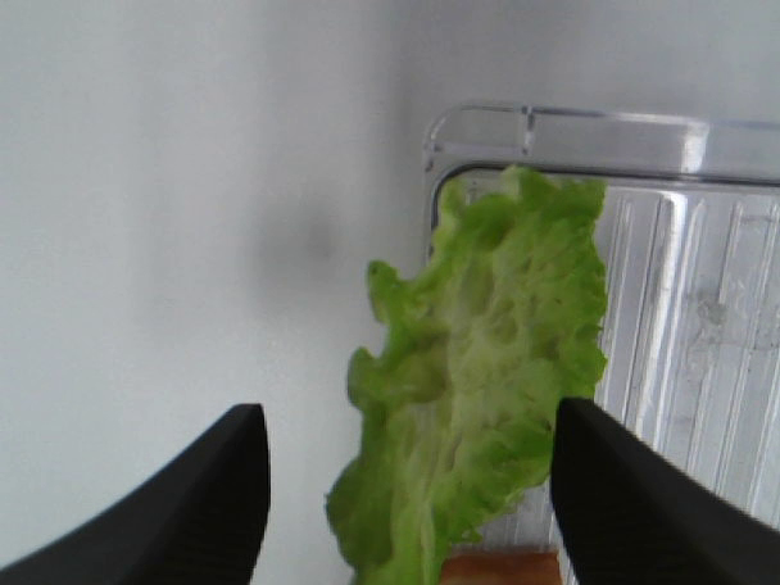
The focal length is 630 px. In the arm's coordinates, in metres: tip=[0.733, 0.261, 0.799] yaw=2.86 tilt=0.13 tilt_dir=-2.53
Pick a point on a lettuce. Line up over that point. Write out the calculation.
Lettuce: at (494, 327)
Spot straight below the gripper: (407, 446)
Offset right in the image ≈ 0.024 m
Offset up in the image ≈ 0.011 m
Image right, in the arm's axes = (cos(yaw), sin(yaw)) = (cos(2.86), sin(2.86)) = (-0.961, 0.278)
Image up, in the arm's axes = (-sin(yaw), cos(yaw)) = (-0.278, -0.961)
Move = offset right × image right + offset up × image up = 0.024 × (-0.961, 0.278) + 0.011 × (-0.278, -0.961) = (-0.026, -0.004) m
Goal = tip + move = (0.733, 0.261) + (-0.026, -0.004) = (0.707, 0.257) m
Length of the move = √((-0.026)² + (-0.004)²) = 0.026 m
Lined up before the move (within 0.02 m)? 0.026 ≥ 0.02, so no
